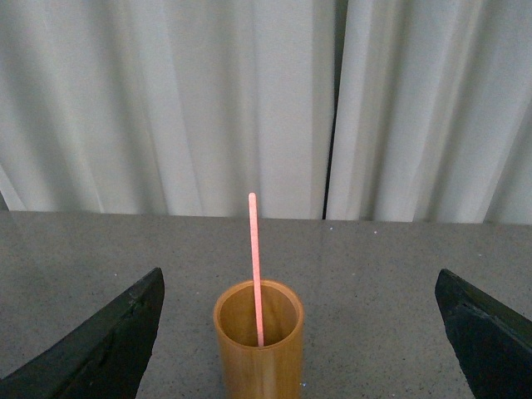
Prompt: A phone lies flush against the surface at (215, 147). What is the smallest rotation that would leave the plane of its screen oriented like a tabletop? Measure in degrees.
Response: 88

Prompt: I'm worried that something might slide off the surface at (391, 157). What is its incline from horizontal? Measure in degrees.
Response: 90

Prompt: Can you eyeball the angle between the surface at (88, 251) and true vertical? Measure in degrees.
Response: 90

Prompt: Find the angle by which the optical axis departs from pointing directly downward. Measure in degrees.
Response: 60

